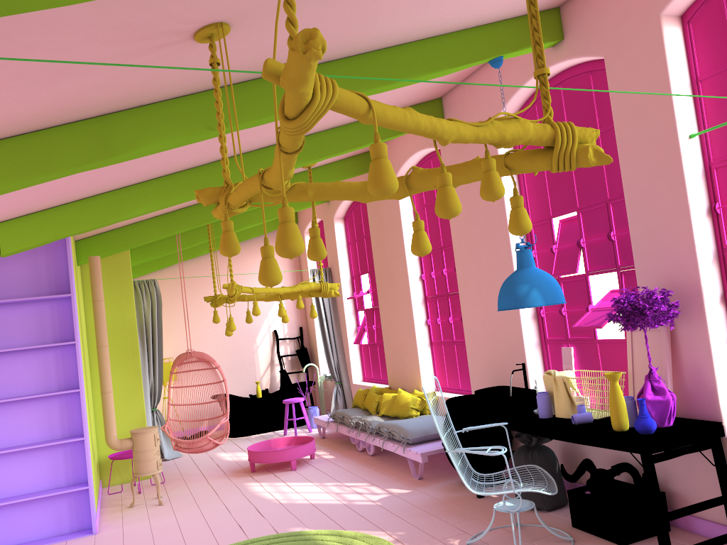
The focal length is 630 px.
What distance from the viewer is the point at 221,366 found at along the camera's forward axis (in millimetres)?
12019

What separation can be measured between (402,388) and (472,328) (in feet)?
7.12

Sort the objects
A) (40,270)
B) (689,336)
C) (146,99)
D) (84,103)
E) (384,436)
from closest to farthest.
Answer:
(84,103)
(146,99)
(689,336)
(40,270)
(384,436)

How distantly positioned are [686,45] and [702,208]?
1150 millimetres

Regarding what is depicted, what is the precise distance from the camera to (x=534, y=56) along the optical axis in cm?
271

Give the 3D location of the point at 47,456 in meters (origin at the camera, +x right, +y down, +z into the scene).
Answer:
(-3.12, 1.74, 6.20)

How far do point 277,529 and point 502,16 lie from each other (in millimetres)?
4688

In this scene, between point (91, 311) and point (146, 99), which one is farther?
point (91, 311)

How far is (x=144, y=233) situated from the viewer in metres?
7.70

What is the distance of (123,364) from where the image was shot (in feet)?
27.4

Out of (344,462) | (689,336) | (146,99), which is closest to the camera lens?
(146,99)

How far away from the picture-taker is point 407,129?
2.20 m

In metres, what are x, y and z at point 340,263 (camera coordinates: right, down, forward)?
(-0.39, -0.27, 10.72)

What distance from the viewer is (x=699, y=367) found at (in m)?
4.27

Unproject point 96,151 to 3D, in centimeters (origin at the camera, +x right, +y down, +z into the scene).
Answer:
(-160, -77, 377)

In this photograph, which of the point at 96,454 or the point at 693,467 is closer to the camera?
the point at 693,467

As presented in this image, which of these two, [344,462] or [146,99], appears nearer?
[146,99]

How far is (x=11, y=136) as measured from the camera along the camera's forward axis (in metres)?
3.61

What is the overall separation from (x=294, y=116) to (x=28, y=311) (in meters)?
5.43

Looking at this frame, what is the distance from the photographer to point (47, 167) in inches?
144

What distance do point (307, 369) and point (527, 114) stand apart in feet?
25.1

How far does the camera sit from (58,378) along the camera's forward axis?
6.31 m

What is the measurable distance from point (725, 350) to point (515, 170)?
2.49m
